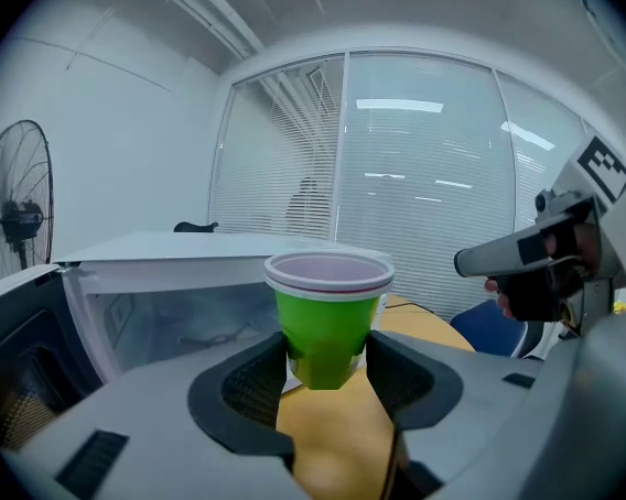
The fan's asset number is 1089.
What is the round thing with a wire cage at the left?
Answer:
A fan
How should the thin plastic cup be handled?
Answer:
Grip it gently so its sides don't get crushed.
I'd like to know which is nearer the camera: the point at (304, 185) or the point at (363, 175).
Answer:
The point at (363, 175).
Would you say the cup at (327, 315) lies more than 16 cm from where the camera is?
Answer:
No.
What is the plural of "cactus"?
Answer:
Cacti or cactuses
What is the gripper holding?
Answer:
A green cup
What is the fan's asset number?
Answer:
The fan's asset number is 1089.
